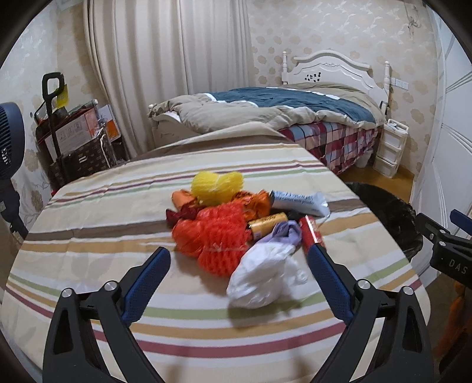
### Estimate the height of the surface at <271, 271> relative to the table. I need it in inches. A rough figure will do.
2 in

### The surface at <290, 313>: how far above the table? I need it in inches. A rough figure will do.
0 in

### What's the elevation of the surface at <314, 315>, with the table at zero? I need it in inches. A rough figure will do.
0 in

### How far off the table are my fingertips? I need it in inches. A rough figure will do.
3 in

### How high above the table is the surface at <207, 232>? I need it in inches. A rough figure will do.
2 in

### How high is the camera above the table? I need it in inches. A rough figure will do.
7 in

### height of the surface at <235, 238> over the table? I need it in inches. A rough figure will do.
2 in

